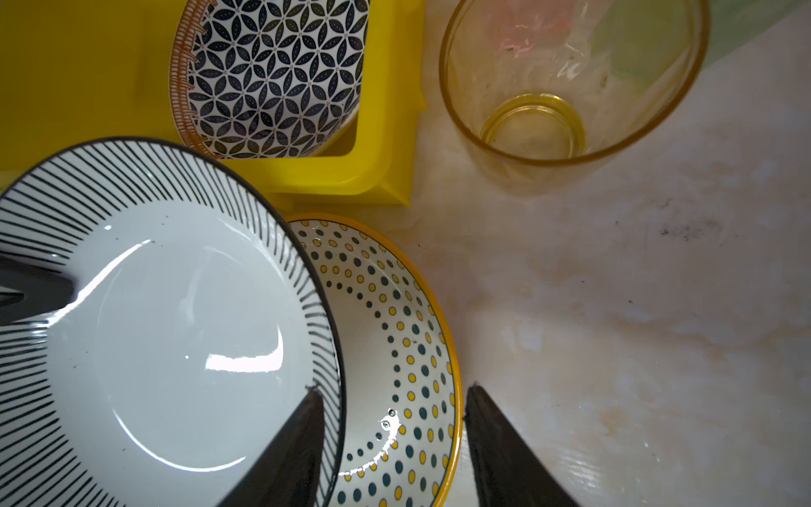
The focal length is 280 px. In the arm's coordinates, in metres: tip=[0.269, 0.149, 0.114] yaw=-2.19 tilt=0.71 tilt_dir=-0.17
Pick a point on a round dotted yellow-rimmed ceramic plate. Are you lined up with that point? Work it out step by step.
Round dotted yellow-rimmed ceramic plate: pixel (401, 365)
Going straight down, the gripper lands at: (437, 352)
Offset right in the image ≈ -0.029 m
Offset up in the image ≈ -0.013 m
Image right, in the arm's axes = (cos(yaw), sin(yaw)) = (cos(-2.19), sin(-2.19)) = (-0.580, -0.814)
Image up, in the arm's axes = (-sin(yaw), cos(yaw)) = (0.814, -0.580)
Move = offset right × image right + offset up × image up = -0.029 × (-0.580, -0.814) + (-0.013) × (0.814, -0.580) = (0.006, 0.031) m
New position = tip + move = (0.269, 0.149) + (0.006, 0.031) = (0.275, 0.180) m
Length of the move = √(0.006² + 0.031²) = 0.032 m
Lined up (within 0.02 m)? 0.032 ≥ 0.02, so no
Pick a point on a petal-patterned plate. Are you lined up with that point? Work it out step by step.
Petal-patterned plate: pixel (266, 80)
Going straight down, the gripper lands at: (437, 352)
Offset right in the image ≈ -0.147 m
Offset up in the image ≈ 0.206 m
Image right, in the arm's axes = (cos(yaw), sin(yaw)) = (cos(-2.19), sin(-2.19)) = (-0.580, -0.814)
Image up, in the arm's axes = (-sin(yaw), cos(yaw)) = (0.814, -0.580)
Move = offset right × image right + offset up × image up = -0.147 × (-0.580, -0.814) + 0.206 × (0.814, -0.580) = (0.253, 0.000) m
New position = tip + move = (0.269, 0.149) + (0.253, 0.000) = (0.522, 0.149) m
Length of the move = √(0.253² + 0.000²) = 0.253 m
Lined up (within 0.02 m)? 0.253 ≥ 0.02, so no
